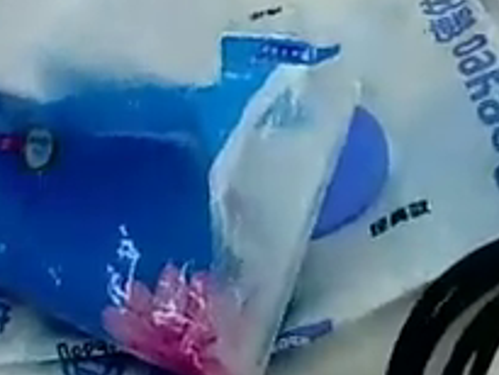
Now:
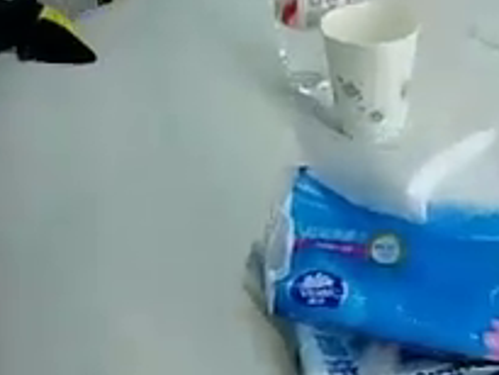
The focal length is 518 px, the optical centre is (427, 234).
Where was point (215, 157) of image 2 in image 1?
hidden
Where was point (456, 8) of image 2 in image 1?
out of view
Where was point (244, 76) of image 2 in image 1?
out of view
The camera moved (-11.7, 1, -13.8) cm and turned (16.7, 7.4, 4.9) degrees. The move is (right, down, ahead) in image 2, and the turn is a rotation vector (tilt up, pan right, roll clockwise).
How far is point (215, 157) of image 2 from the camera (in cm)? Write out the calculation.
Same point in image 1: hidden, so can't triangulate
Estimated depth ≈ 37.2 cm
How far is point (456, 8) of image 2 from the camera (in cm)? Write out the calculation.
Same point in image 1: out of view, so can't triangulate
Estimated depth ≈ 58.1 cm
